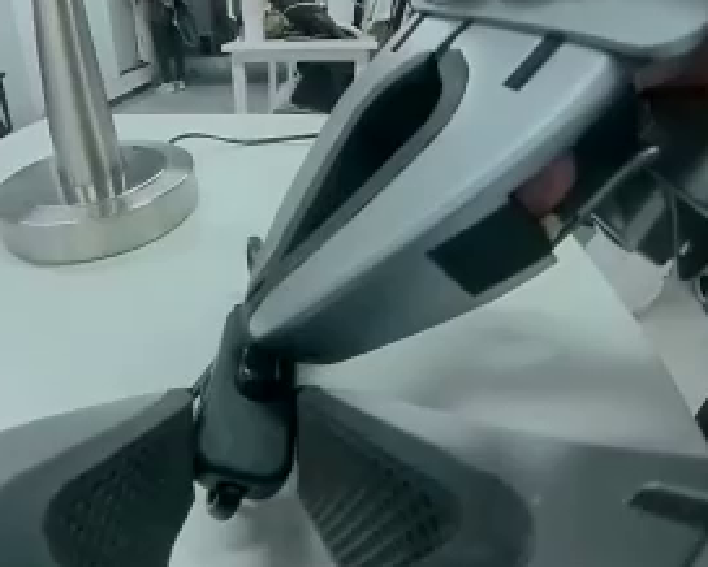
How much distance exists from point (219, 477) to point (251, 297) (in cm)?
5.8

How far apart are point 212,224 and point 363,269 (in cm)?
16.5

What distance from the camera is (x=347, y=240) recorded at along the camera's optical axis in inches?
4.16

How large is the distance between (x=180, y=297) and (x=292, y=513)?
11.3cm

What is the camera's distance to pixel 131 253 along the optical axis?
202mm

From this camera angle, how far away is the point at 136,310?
17.0 centimetres

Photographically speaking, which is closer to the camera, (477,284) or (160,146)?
(477,284)

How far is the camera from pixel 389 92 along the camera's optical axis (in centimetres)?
11.9

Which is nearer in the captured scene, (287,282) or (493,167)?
(493,167)

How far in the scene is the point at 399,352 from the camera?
7.04 inches

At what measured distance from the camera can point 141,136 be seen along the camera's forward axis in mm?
377

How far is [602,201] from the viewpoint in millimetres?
103

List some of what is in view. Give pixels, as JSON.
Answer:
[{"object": "small black cord switch", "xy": [240, 427]}]

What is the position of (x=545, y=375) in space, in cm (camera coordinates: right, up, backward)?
(8.4, -4.2, -17.6)

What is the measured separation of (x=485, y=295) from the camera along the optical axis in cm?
11.1

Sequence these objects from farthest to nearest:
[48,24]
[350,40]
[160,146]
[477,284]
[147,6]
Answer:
[147,6]
[350,40]
[160,146]
[48,24]
[477,284]

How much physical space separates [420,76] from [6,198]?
9.83 inches

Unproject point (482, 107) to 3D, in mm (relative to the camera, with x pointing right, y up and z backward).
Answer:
(33, 41, -92)
